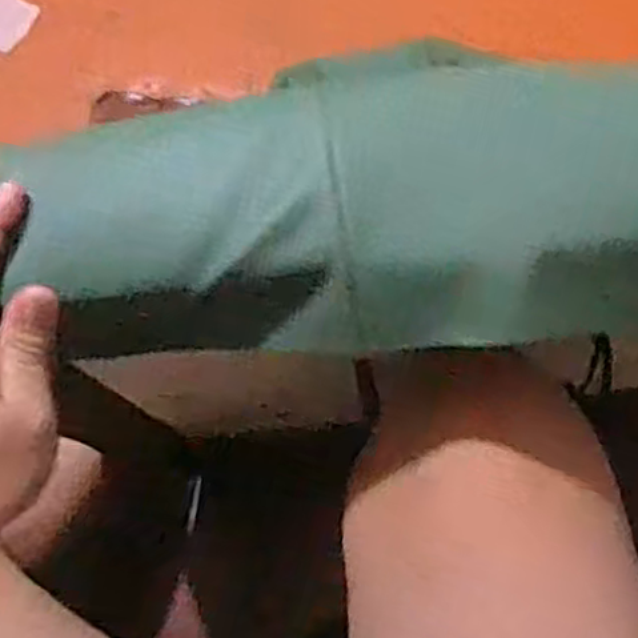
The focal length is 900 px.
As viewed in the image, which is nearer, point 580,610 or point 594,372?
point 580,610

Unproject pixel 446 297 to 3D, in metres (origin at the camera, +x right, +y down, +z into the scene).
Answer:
(0.063, -0.010, 0.436)

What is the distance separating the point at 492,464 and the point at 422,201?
14.6 cm

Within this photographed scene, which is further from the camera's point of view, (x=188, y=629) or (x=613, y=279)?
(x=188, y=629)

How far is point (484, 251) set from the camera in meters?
0.432

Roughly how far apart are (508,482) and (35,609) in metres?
0.403

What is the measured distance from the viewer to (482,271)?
17.03 inches

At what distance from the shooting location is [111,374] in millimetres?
613

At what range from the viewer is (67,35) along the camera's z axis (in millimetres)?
1094

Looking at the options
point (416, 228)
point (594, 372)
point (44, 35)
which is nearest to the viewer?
point (416, 228)

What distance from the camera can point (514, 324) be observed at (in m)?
0.434

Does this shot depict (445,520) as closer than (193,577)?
Yes

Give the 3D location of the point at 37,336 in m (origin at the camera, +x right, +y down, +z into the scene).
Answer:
(-0.131, 0.009, 0.444)

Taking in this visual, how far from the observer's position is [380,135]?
44.2 centimetres

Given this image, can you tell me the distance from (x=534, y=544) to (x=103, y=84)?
0.808m

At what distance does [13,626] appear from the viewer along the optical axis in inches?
26.32

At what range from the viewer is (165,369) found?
63.0cm

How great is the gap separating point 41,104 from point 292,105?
68.1 centimetres

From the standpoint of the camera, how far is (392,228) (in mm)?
432

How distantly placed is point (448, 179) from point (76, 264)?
183mm

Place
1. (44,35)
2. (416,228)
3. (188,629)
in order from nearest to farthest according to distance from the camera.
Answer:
(416,228)
(188,629)
(44,35)

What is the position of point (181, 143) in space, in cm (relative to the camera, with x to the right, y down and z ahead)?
(-6.8, -8.9, 48.0)

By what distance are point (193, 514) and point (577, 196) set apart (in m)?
0.559
